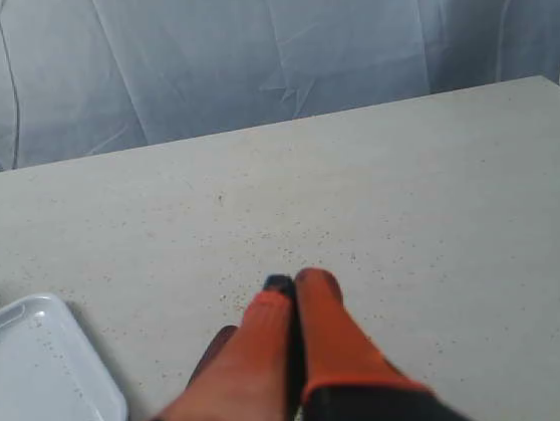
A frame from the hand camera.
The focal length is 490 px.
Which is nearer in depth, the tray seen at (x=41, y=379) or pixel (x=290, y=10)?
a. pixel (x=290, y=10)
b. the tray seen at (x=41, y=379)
b
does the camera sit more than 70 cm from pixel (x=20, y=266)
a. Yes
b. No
b
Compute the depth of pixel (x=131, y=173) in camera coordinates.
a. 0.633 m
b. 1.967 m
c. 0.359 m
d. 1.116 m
a
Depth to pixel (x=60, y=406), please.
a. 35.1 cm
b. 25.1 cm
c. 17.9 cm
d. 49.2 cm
a
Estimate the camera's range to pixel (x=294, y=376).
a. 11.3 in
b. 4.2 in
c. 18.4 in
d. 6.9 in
b
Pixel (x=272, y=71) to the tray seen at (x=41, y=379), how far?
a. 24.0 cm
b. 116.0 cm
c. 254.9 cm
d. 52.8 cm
d
